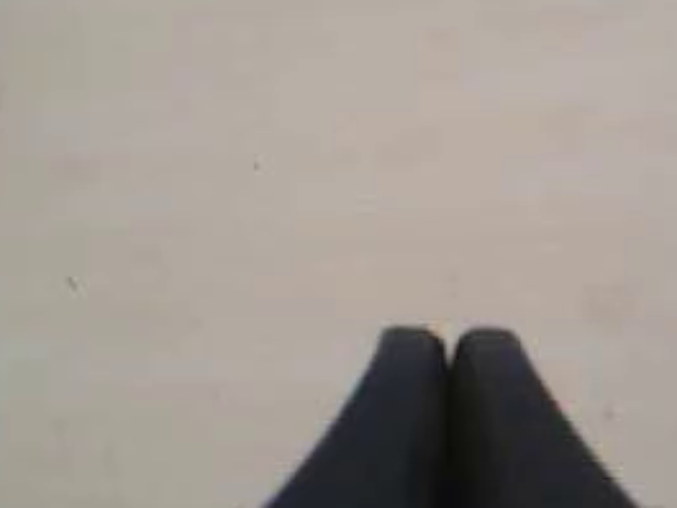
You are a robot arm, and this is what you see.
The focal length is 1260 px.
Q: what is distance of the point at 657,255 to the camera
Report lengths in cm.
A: Approximately 40.0 centimeters.
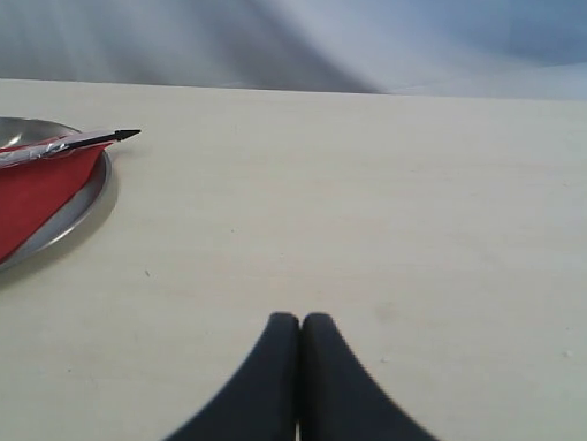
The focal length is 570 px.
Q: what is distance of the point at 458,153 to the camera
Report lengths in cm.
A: Approximately 58.2 centimeters.
